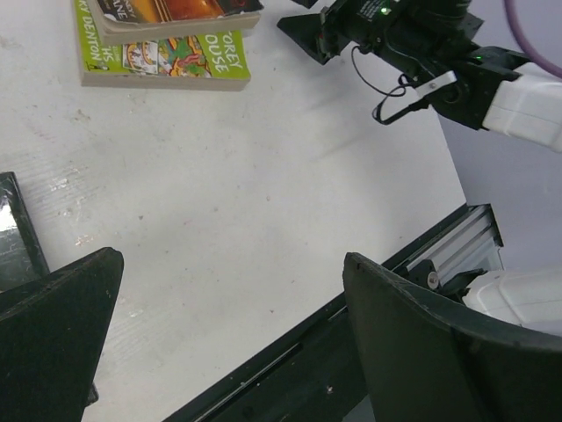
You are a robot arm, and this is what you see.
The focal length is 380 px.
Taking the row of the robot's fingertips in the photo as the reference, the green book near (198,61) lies above it.
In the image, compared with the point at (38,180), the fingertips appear lower.
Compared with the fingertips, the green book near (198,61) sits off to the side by 5 cm left.
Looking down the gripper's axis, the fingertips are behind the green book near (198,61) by 35 cm.
